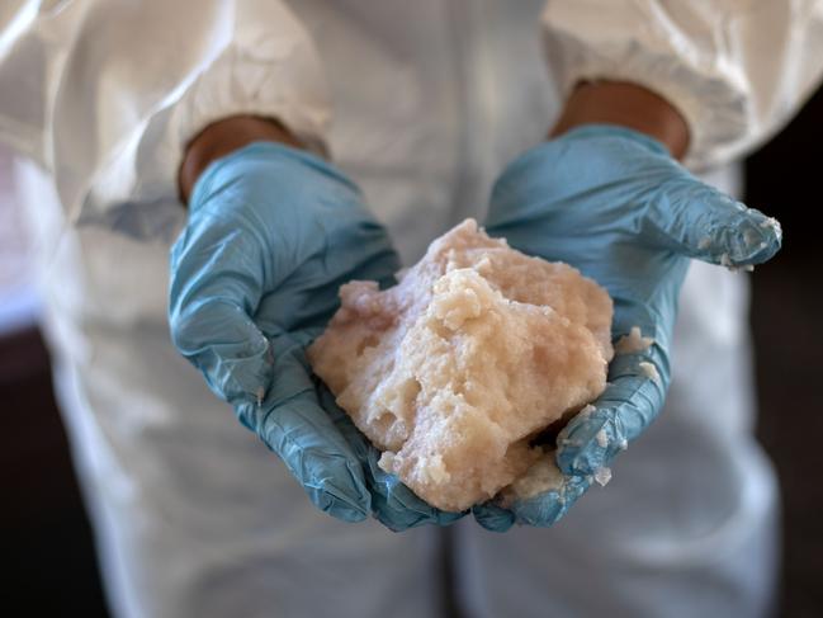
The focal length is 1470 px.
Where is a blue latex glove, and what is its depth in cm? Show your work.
Position in the image: (623, 254)
Endpoints: (550, 524), (638, 136)
Size in pixels = √((638 - 550)² + (524 - 136)²) = 398 px
Physical size ≈ 17.1 cm
Distance = focal length × physical size / size in pixels = 1470 × 17.1 / 398 = 63.2 cm
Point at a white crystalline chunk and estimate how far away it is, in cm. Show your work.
Position in the image: (466, 362)
Endpoints: (351, 415), (608, 296)
Size in pixels = √((608 - 351)² + (415 - 296)²) = 283 px
Physical size ≈ 11.4 cm
Distance = focal length × physical size / size in pixels = 1470 × 11.4 / 283 = 59.2 cm
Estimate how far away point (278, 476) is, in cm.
81.5
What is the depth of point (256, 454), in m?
0.810
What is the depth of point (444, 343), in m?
0.590
